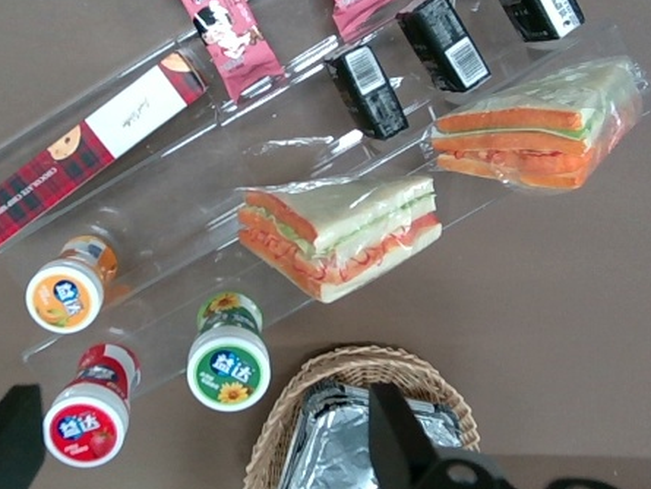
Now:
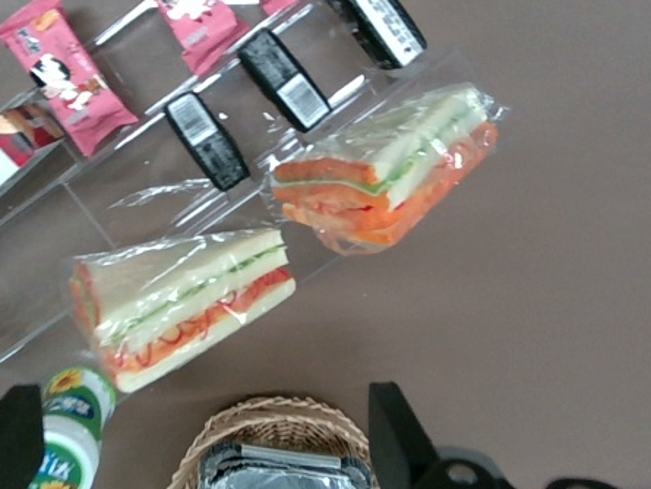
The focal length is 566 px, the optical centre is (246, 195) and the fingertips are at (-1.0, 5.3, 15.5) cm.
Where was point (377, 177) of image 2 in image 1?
[581, 123]
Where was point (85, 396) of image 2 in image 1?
[247, 315]
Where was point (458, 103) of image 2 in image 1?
[622, 71]
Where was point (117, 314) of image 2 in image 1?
[330, 230]
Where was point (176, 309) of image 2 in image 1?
[366, 234]
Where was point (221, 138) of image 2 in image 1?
[388, 90]
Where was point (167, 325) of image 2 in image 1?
[359, 247]
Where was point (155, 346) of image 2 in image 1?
[350, 264]
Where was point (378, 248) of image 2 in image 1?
[558, 191]
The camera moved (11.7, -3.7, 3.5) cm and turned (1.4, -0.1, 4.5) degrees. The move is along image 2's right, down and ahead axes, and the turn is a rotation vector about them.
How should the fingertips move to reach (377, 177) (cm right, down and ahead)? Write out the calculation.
Same point in image 1: (581, 123)
Lens distortion: small
Corrected for the turn = (581, 123) rotated by (-1.4, 0.1, -4.5) degrees = (575, 111)
Disparity in x = 575 − 377 = 198 px
Pixels from centre = 575 − 246 = 329 px
Depth = (focal length × move right − pixels from centre × move ahead) ÷ disparity = (566 × 11.7 − 329 × 3.5) ÷ 198 = (6622.2 − 1151.5) ÷ 198 = 5470.7 ÷ 198 = 27.6 cm
Right of the camera = (x − centre x) × depth ÷ focal length = (377 − 246) × 27.6 ÷ 566 = 6.4 cm
Down from the camera = (y − centre y) × depth ÷ focal length = (177 − 195) × 27.6 ÷ 566 = -0.9 cm
Offset = (right, down, depth) − fingertips = (6.4, -0.9, 27.6) − (-1.0, 5.3, 15.5) = (7.4, -6.2, 12.1) cm
Would closing now pinch that exact spot? no
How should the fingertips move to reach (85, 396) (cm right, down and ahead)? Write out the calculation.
Same point in image 1: (247, 315)
Lens distortion: small
Corrected for the turn = (247, 315) rotated by (-1.4, 0.1, -4.5) degrees = (258, 329)
Disparity in x = 258 − 85 = 173 px
Pixels from centre = 258 − 246 = 12 px
Depth = (focal length × move right − pixels from centre × move ahead) ÷ disparity = (566 × 11.7 − 12 × 3.5) ÷ 173 = (6622.2 − 42) ÷ 173 = 6580.2 ÷ 173 = 38.0 cm
Right of the camera = (x − centre x) × depth ÷ focal length = (85 − 246) × 38.0 ÷ 566 = -10.8 cm
Down from the camera = (y − centre y) × depth ÷ focal length = (396 − 195) × 38.0 ÷ 566 = 13.5 cm
Offset = (right, down, depth) − fingertips = (-10.8, 13.5, 38.0) − (-1.0, 5.3, 15.5) = (-9.8, 8.2, 22.5) cm
Would closing now pinch that exact spot? no
